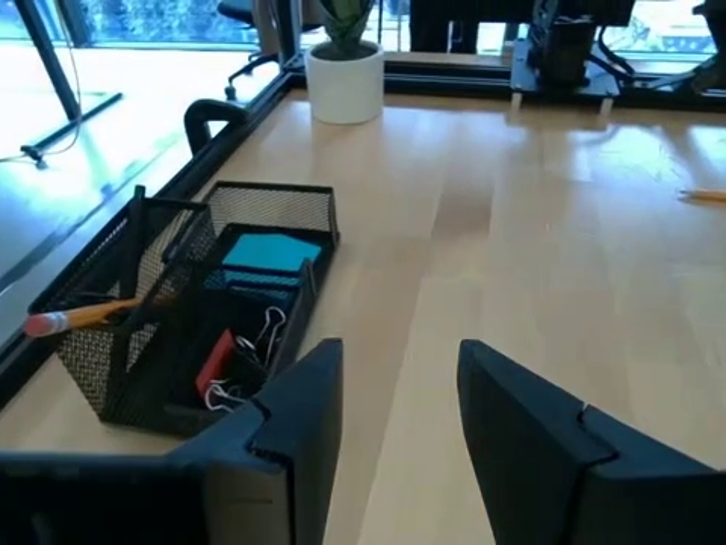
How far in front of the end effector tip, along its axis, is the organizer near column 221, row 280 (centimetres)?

approximately 21.8 centimetres

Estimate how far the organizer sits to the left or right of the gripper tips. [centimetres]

9.9 centimetres left

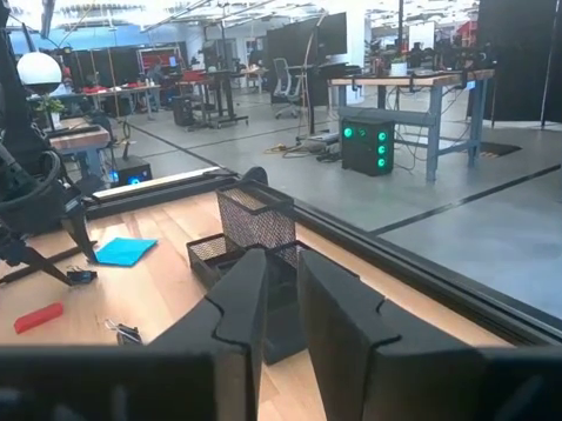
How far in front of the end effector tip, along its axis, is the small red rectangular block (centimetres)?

approximately 25.4 centimetres

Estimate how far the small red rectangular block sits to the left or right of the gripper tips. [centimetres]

24.9 centimetres left

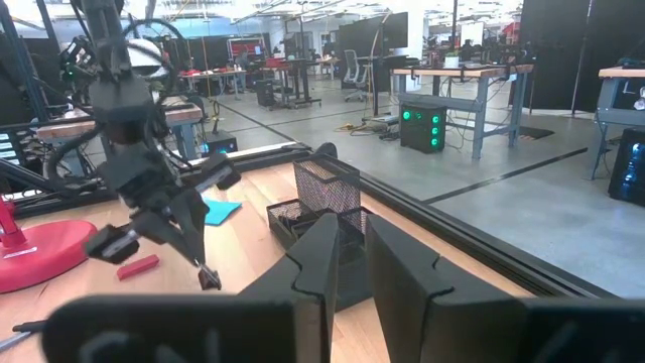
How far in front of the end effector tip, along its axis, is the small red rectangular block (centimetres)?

approximately 25.6 centimetres

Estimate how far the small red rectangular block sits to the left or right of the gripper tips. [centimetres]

25.4 centimetres left

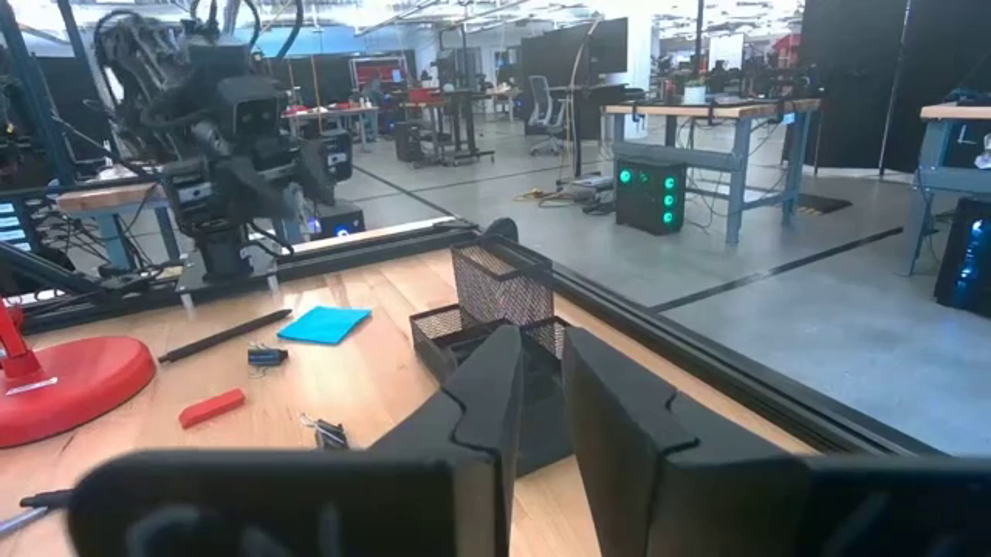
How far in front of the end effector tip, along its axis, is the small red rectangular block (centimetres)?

approximately 26.4 centimetres

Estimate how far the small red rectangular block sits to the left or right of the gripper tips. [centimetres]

24.5 centimetres left

